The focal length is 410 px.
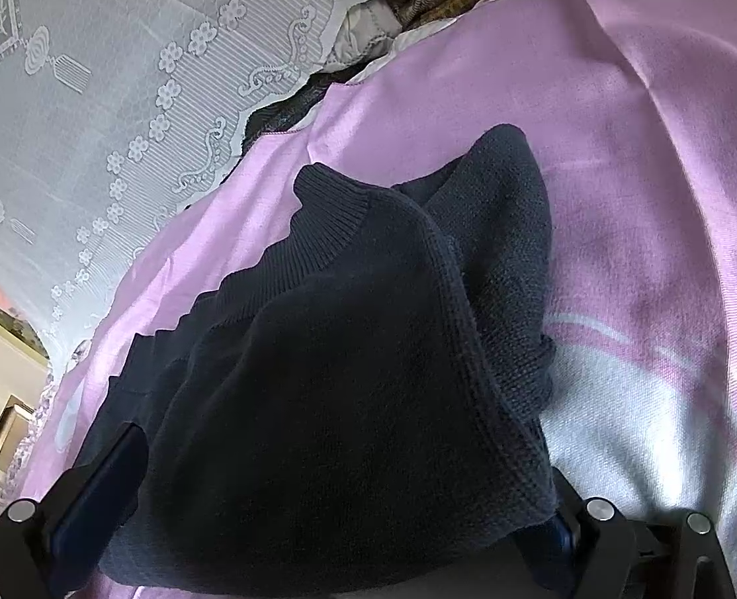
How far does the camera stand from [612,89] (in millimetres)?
148

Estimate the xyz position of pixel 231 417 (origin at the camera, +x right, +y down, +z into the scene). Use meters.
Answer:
(-0.057, 0.050, 0.160)

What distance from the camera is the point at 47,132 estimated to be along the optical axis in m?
0.52

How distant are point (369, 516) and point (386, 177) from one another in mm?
195

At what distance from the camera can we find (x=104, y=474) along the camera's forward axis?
72mm

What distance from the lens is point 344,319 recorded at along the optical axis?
156mm

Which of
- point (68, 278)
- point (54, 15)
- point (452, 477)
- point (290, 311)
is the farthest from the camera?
point (68, 278)

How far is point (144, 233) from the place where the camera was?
0.69 m

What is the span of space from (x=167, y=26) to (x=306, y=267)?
1.575 ft

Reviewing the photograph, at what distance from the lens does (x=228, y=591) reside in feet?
0.37

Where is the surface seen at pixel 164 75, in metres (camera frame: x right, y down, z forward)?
(-0.287, -0.335, 0.477)

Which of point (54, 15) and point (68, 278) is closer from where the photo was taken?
point (54, 15)

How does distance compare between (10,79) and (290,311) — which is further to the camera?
(10,79)

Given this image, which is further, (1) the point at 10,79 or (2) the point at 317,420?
(1) the point at 10,79

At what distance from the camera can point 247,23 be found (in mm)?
426

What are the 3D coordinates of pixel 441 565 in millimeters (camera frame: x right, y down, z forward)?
(19, 62, 80)

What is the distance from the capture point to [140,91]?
1.614ft

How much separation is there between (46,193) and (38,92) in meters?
0.23

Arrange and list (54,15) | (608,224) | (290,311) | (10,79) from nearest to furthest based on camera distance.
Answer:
(608,224), (290,311), (54,15), (10,79)

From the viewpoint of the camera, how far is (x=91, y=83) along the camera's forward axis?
0.47 meters

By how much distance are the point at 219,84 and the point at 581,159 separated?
1.704 feet

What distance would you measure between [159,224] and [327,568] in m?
0.72

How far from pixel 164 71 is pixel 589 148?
574 mm
